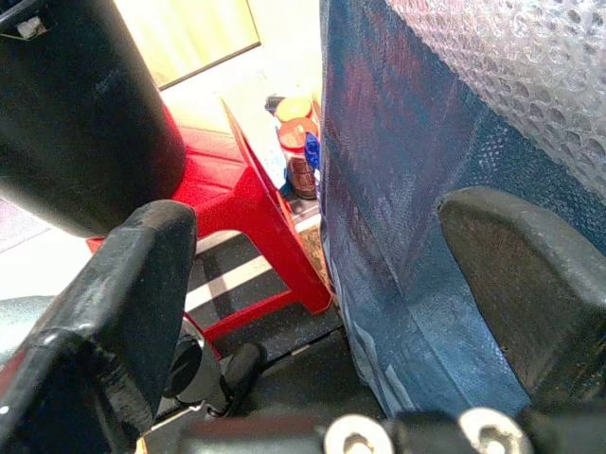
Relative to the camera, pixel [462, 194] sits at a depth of 3.6 in.
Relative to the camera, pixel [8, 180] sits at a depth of 15.1 in.
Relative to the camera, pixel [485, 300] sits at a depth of 3.4 in.
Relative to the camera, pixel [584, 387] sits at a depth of 2.4 in.
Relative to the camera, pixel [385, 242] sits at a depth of 13.4 in.
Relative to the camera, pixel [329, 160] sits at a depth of 17.8 in.
